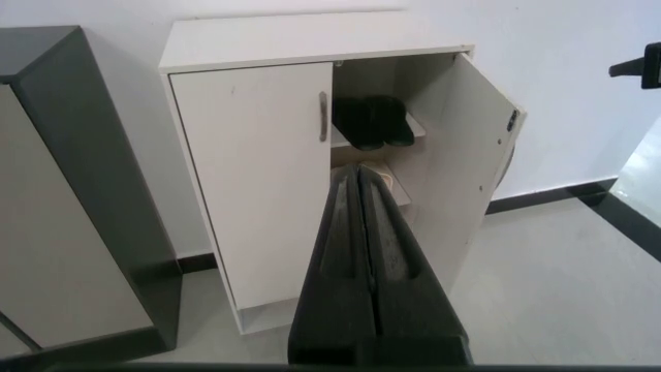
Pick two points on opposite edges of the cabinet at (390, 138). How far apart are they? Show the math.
Actual size ≈ 50.7 cm
Endpoints: (193, 181), (523, 110)
Size in the image = √((523 - 193)² + (181 - 110)²) = 338 px
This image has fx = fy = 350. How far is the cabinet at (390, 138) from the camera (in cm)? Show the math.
Distance = focal length × actual size / size in the image = 350 × 50.7 / 338 = 52.5 cm
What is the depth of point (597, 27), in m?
0.913
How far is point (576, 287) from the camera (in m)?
1.080
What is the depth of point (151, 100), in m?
0.735
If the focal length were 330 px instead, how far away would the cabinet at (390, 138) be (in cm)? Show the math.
Distance = focal length × actual size / size in the image = 330 × 50.7 / 338 = 49.5 cm
